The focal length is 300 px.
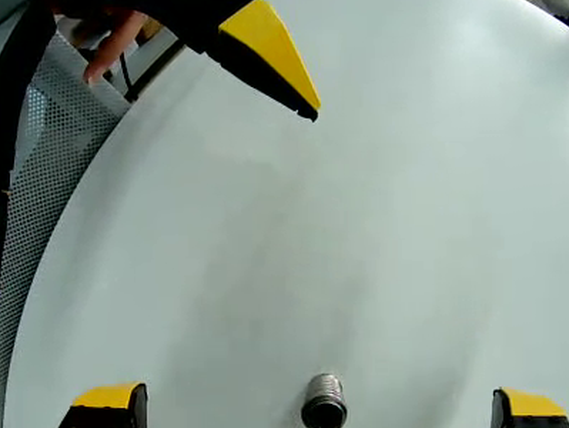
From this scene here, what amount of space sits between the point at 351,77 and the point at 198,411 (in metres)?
0.243

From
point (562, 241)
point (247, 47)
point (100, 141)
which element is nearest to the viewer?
point (247, 47)

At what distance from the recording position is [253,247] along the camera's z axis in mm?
165

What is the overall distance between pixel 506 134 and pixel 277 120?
171 mm

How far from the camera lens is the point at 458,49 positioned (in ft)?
0.723

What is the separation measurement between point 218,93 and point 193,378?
0.646ft

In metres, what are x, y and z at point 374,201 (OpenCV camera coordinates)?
(0.051, -0.007, 0.168)

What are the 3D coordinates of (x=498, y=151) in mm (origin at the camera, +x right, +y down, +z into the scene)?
(149, -49, 172)

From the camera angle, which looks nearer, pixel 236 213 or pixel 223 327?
pixel 223 327

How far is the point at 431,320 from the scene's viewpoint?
137 millimetres

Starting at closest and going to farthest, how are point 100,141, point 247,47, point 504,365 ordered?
1. point 247,47
2. point 504,365
3. point 100,141

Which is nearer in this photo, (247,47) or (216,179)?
(247,47)

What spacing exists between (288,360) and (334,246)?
0.065 metres

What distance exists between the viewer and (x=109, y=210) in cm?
19.0

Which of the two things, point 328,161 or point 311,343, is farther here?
point 328,161

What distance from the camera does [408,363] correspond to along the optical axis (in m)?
0.130

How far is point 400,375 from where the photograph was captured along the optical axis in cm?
12.8

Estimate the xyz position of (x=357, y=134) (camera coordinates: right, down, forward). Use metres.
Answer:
(0.046, -0.052, 0.188)

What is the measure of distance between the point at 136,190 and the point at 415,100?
20.8cm

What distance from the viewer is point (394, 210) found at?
0.539ft

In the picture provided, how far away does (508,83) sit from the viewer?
20.0 centimetres

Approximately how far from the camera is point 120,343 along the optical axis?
0.152 metres

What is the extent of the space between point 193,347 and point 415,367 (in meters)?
0.119
